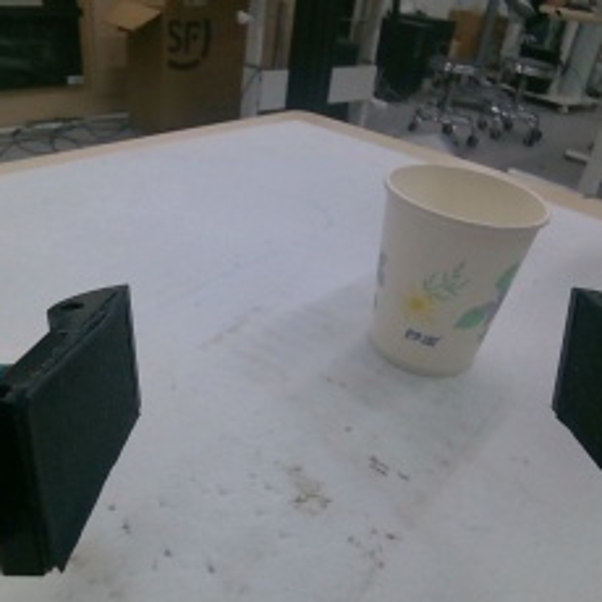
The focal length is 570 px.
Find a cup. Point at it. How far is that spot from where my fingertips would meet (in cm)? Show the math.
Where the fingertips would meet: pixel (344, 350), depth: about 11.4 cm
Cup: pixel (454, 281), depth: about 23.1 cm
Ahead = object depth - fingertip depth = 23.1 - 11.4 = 11.7 cm
Right of the fingertips: about 5.5 cm
Down from the fingertips: about -2.0 cm
Straight-line distance = sqrt(ahead^2 + right^2 + down^2) = sqrt(11.7^2 + 5.5^2 + (-2.0)^2) = 13.1 cm
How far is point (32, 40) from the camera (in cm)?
240.1
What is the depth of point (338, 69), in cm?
240.3
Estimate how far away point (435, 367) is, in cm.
26.3
